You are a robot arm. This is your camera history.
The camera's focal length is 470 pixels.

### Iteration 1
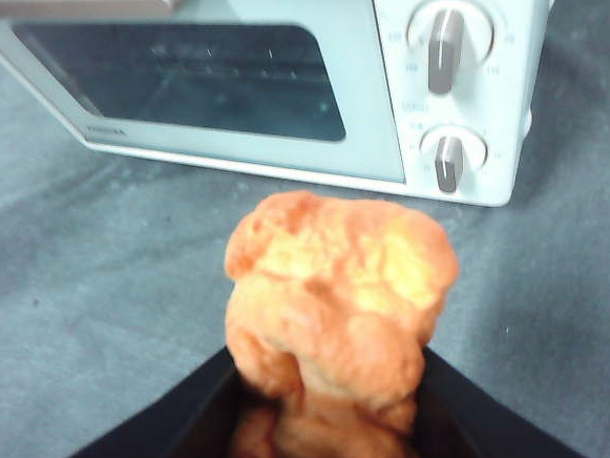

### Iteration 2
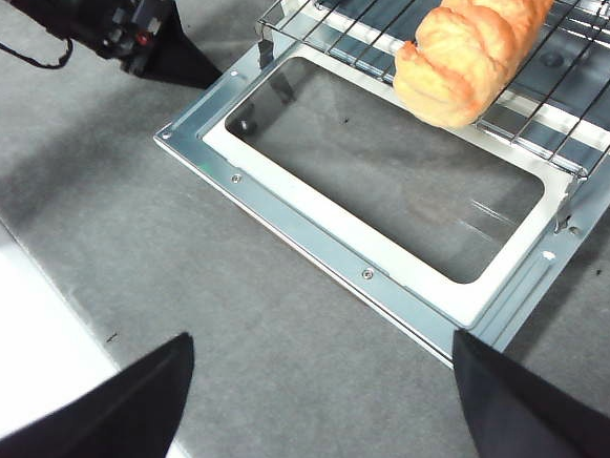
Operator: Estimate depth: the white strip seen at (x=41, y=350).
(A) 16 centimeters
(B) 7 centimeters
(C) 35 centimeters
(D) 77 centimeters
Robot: C
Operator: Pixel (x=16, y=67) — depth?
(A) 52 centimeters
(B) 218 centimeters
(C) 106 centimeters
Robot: A
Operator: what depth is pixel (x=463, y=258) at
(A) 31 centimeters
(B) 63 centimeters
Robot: A
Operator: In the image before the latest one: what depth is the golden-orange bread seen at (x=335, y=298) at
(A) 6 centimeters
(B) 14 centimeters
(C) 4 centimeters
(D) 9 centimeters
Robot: D
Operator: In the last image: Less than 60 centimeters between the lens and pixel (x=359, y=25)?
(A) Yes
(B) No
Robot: A
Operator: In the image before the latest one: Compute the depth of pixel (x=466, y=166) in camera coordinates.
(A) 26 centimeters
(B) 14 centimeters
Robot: A
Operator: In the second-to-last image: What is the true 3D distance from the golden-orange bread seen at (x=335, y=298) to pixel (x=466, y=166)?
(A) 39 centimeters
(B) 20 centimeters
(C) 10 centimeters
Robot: B
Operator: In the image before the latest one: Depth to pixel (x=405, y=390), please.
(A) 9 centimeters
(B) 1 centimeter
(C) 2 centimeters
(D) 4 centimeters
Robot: A
